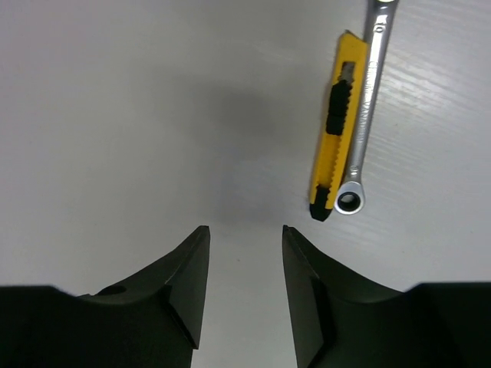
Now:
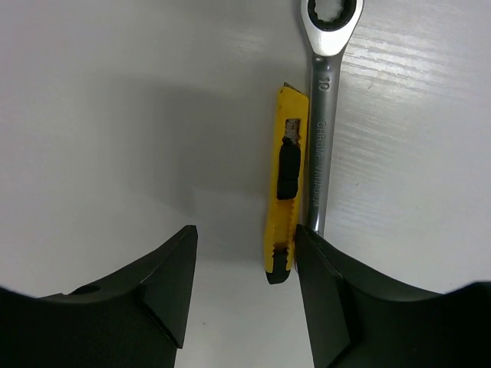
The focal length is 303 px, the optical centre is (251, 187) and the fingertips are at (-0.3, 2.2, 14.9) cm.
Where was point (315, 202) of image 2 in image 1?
[359, 139]
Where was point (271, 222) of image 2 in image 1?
[321, 155]
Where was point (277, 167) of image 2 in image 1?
[328, 103]
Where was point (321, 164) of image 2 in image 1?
[367, 102]
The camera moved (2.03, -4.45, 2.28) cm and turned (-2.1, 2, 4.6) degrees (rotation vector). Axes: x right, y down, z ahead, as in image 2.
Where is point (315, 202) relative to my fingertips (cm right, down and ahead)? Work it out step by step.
In image 1: (359, 139)
Lens distortion: small
Without the rotation = (359, 139) rotated by (2.1, -2, -4.6) degrees = (343, 120)
Parallax in y = 120 - 202 = -82 px
Pixels from centre = 120 - 187 = -67 px
Depth = (focal length × move down - pixels from centre × move ahead) / parallax = (303 × (-4.45) - (-67) × 2.28) / (-82) = (-1348.35 - (-152.76)) / (-82) = -1195.59 / (-82) = 14.6 cm
Right of the camera = (x - centre x) × depth / focal length = (315 - 251) × 14.6 / 303 = 3.1 cm
Down from the camera = (y - centre y) × depth / focal length = (202 - 187) × 14.6 / 303 = 0.7 cm
From the fingertips = (right, down, depth) - fingertips = (3.1, 0.7, 14.6) - (-0.3, 2.2, 14.9) = (3.4, -1.5, -0.3) cm
Between the fingers? maybe
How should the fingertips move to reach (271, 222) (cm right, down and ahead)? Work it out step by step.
In image 1: (321, 155)
Lens distortion: small
Without the rotation = (321, 155) rotated by (2.1, -2, -4.6) degrees = (307, 139)
Parallax in y = 139 - 222 = -83 px
Pixels from centre = 139 - 187 = -48 px
Depth = (focal length × move down - pixels from centre × move ahead) / parallax = (303 × (-4.45) - (-48) × 2.28) / (-83) = (-1348.35 - (-109.44)) / (-83) = -1238.91 / (-83) = 14.9 cm
Right of the camera = (x - centre x) × depth / focal length = (271 - 251) × 14.9 / 303 = 1.0 cm
Down from the camera = (y - centre y) × depth / focal length = (222 - 187) × 14.9 / 303 = 1.7 cm
From the fingertips = (right, down, depth) - fingertips = (1.0, 1.7, 14.9) - (-0.3, 2.2, 14.9) = (1.3, -0.5, 0.0) cm
Between the fingers? yes
